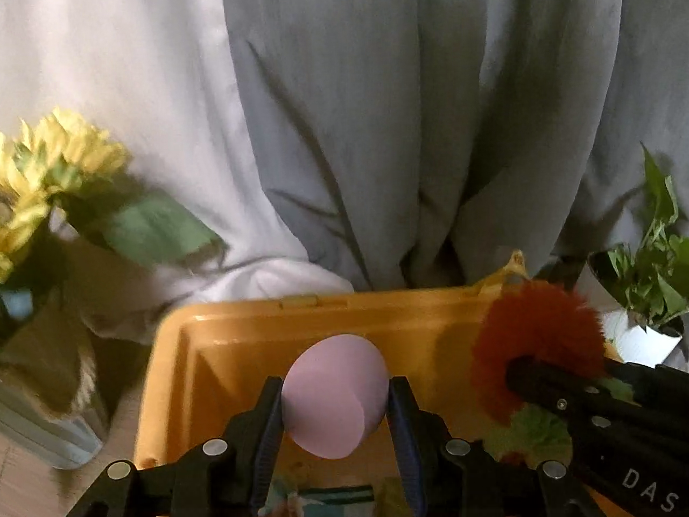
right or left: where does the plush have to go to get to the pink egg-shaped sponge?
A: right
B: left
B
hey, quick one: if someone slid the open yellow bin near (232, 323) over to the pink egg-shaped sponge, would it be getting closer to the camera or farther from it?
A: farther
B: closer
B
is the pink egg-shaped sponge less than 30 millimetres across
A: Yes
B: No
B
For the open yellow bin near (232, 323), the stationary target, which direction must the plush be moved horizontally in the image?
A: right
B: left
B
